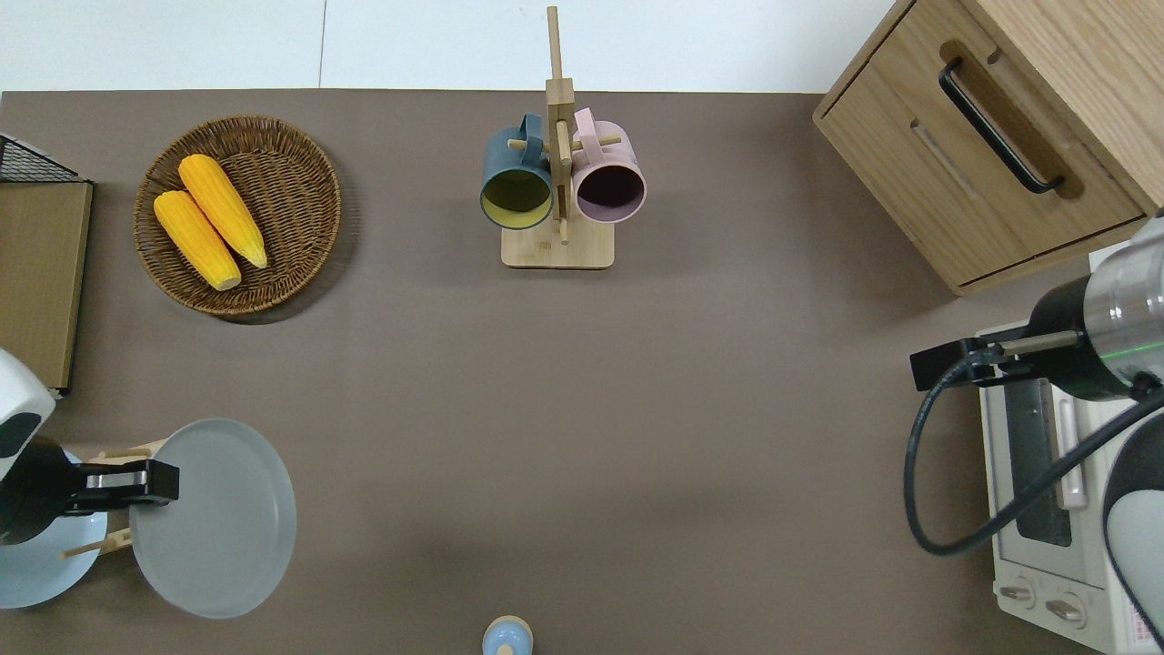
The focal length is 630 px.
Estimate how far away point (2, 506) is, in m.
0.393
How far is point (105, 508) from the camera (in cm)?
47.9
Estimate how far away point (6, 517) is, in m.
0.397
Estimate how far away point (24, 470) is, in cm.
40.6
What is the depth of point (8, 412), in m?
0.370
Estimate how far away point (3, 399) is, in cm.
37.2
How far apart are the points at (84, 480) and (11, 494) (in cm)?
5.0
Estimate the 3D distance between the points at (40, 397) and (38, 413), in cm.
1.1
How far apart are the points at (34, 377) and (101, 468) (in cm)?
10.1
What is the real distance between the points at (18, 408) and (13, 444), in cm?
2.5
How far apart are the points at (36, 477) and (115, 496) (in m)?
0.090
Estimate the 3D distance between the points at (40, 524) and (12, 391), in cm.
10.8
